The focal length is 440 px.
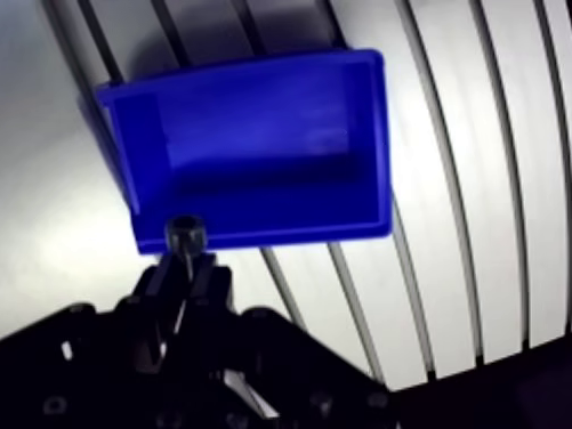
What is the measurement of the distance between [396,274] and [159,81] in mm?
228

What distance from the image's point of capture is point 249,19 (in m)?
0.268

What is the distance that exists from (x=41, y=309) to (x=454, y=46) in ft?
1.353

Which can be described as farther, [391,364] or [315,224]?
[391,364]

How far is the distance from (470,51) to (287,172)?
0.506 feet

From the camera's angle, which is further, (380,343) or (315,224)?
(380,343)

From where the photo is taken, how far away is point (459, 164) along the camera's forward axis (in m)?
0.296

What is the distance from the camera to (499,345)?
1.198 feet

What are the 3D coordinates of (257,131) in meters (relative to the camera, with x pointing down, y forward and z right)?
(-0.056, 0.294, -0.019)

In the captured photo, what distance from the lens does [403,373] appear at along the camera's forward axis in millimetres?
382

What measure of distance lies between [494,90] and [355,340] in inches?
9.23

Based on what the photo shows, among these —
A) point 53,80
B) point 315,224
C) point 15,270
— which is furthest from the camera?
point 15,270

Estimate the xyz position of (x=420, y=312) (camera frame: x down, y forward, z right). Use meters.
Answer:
(0.084, 0.359, 0.117)

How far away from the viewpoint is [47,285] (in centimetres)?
34.9

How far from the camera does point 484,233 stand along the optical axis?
318 mm

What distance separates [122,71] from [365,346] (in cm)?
30.4

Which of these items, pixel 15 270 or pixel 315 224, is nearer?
pixel 315 224

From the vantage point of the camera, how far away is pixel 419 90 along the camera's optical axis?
0.906ft

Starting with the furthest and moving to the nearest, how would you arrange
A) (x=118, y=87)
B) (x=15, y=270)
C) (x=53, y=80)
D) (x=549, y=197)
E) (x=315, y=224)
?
(x=15, y=270)
(x=549, y=197)
(x=53, y=80)
(x=315, y=224)
(x=118, y=87)

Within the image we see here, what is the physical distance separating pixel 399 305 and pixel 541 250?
13.3 centimetres

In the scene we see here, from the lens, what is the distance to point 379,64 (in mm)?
201

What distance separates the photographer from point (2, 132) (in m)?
0.289

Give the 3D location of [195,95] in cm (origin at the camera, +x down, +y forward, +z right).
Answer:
(-8.1, 28.4, -6.0)
